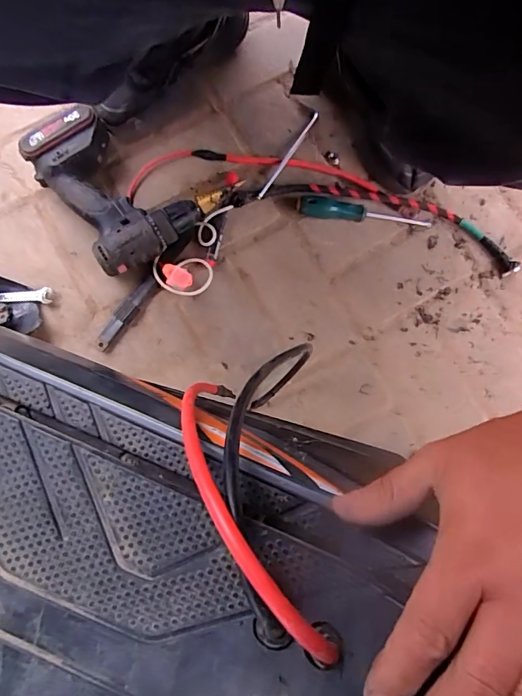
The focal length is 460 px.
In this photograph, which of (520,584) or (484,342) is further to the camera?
(484,342)

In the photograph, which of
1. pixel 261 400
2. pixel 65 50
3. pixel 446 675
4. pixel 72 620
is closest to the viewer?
pixel 446 675

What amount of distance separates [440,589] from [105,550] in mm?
166

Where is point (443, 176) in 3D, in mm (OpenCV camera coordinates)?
(146, -137, 371)

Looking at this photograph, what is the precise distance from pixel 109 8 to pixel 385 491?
40.7cm

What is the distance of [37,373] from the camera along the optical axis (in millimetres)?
304

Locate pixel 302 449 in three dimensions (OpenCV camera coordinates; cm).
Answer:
(2.9, 6.9, 31.7)

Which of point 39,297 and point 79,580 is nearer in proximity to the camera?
point 79,580

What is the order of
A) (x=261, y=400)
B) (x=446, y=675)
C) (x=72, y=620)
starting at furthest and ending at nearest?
(x=261, y=400) > (x=72, y=620) > (x=446, y=675)

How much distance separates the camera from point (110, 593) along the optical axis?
0.795 ft

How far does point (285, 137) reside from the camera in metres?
0.69

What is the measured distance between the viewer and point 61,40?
357 mm

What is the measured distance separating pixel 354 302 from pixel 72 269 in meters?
0.40

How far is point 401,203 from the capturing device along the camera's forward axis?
671 mm

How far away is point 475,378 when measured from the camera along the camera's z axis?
2.118 ft

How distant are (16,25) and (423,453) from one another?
0.39m

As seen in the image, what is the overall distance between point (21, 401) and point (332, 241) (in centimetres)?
49.4

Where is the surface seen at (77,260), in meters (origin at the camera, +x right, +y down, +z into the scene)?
(-0.260, -0.123, 0.655)

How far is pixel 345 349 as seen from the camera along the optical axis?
0.65m

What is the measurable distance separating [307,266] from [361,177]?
6.46 inches

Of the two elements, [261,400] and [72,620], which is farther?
[261,400]

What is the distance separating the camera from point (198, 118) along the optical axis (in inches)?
27.12

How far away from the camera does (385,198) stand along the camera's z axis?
67.2 centimetres
